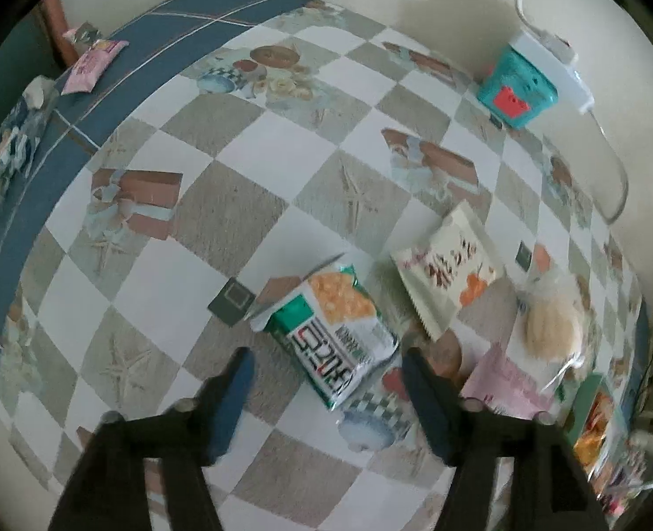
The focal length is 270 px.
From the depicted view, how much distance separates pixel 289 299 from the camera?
134 millimetres

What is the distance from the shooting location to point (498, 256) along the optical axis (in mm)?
177

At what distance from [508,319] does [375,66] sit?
10.79 inches

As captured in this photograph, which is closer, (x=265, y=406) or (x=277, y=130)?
(x=265, y=406)

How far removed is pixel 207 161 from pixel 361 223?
0.12 m

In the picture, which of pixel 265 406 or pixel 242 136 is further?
pixel 242 136

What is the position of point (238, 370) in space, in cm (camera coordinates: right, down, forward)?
(-3.3, 3.9, 9.2)

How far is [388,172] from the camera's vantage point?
7.50 inches

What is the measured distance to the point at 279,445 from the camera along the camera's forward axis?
13.4cm

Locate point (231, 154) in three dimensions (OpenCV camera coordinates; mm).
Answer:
(-67, -79, 172)

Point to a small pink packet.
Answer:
(92,66)

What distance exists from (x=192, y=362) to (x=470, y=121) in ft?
1.08

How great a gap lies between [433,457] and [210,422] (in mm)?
165

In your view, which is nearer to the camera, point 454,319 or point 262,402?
point 262,402

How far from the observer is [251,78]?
194 millimetres

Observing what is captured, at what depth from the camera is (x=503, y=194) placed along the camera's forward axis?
212mm

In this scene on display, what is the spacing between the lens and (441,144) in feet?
0.69

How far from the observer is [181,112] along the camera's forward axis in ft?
0.57
